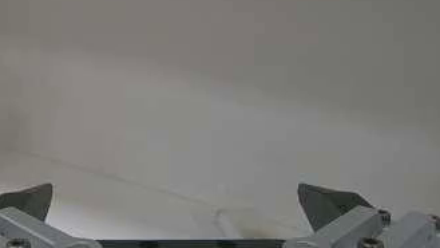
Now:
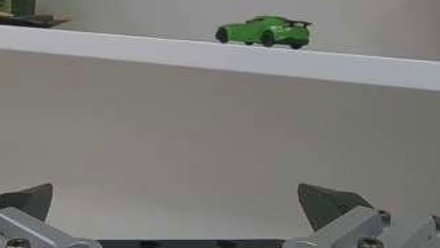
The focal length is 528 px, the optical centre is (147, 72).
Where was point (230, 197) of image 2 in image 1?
[295, 75]
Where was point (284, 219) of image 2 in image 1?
[350, 101]
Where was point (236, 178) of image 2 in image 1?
[303, 55]
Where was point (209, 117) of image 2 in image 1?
out of view
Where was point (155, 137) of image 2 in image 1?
[221, 6]
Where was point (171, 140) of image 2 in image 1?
[238, 10]
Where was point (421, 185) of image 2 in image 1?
out of view
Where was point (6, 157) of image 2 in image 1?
[55, 19]
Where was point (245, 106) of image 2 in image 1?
out of view
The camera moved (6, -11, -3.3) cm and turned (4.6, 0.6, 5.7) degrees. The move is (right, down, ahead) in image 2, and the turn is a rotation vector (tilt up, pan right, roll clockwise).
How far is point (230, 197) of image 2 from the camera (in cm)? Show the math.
In image 1: (295, 75)
Lens distortion: small
With the camera's turn undone = (295, 75) rotated by (-4.6, -0.6, -5.7) degrees = (291, 103)
Parallax in y = 103 - 197 = -94 px
Pixels from centre = 103 - 72 = 31 px
Depth = (focal length * move down - pixels from centre * move ahead) / parallax = (528 * (-11) - 31 * (-3.3)) / (-94) = (-5808 - (-102.3)) / (-94) = -5705.7 / (-94) = 60.7 cm
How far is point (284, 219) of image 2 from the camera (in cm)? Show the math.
In image 1: (350, 101)
Lens distortion: small
With the camera's turn undone = (350, 101) rotated by (-4.6, -0.6, -5.7) degrees = (349, 123)
Parallax in y = 123 - 219 = -96 px
Pixels from centre = 123 - 72 = 51 px
Depth = (focal length * move down - pixels from centre * move ahead) / parallax = (528 * (-11) - 51 * (-3.3)) / (-96) = (-5808 - (-168.3)) / (-96) = -5639.7 / (-96) = 58.7 cm
